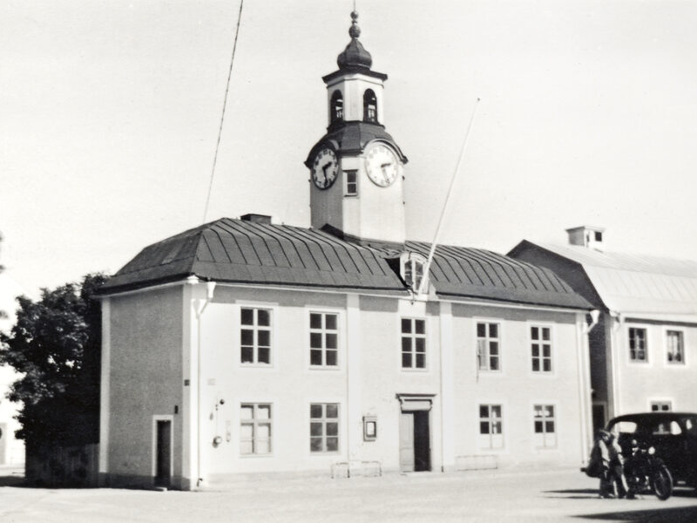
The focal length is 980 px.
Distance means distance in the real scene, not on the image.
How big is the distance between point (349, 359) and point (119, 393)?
6587 millimetres

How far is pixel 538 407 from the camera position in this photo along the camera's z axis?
3187 cm

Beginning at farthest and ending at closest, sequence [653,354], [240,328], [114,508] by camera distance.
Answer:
[653,354] → [240,328] → [114,508]

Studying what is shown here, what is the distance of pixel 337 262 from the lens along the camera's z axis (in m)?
28.0

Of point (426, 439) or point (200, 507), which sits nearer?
point (200, 507)

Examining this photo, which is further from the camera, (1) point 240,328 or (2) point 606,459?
(1) point 240,328

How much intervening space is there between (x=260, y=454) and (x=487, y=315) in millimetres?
9218

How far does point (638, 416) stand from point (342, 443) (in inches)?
343

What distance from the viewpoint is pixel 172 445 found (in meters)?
25.0

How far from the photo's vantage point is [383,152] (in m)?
31.5

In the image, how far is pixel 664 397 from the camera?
109 ft

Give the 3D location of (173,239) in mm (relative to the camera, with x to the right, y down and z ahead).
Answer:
(-5004, -637, 27959)

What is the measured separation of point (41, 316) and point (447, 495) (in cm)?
1449

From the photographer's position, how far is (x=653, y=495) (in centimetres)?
1993

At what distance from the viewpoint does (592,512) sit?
17.1m

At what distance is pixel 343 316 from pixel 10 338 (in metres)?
10.5

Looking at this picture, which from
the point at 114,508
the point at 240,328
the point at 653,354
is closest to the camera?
the point at 114,508

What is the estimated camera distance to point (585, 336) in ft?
110

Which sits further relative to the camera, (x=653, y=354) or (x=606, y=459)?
(x=653, y=354)

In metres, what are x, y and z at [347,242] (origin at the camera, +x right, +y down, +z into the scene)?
(-0.04, -0.58, 30.08)

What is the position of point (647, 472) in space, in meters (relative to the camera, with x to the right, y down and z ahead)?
(5.82, 4.11, 19.08)

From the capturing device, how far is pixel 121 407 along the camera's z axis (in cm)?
2749

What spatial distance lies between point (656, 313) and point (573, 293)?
2974 mm
